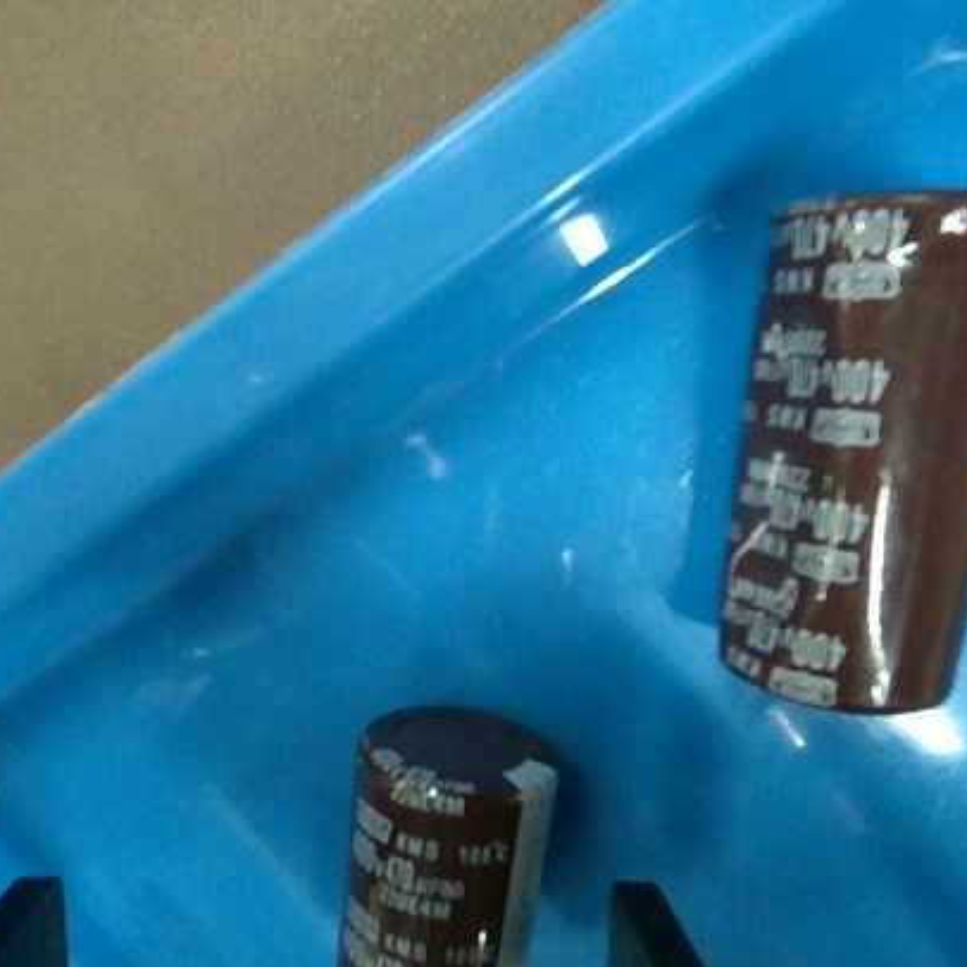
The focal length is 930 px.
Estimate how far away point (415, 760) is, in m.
0.13
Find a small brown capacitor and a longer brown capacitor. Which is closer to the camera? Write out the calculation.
Small brown capacitor: at (439, 889), depth: about 12.9 cm
Longer brown capacitor: at (877, 456), depth: about 10.7 cm
Comparison: 10.7 < 12.9
Answer: longer brown capacitor
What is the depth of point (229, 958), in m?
0.17
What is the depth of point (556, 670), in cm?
14.7
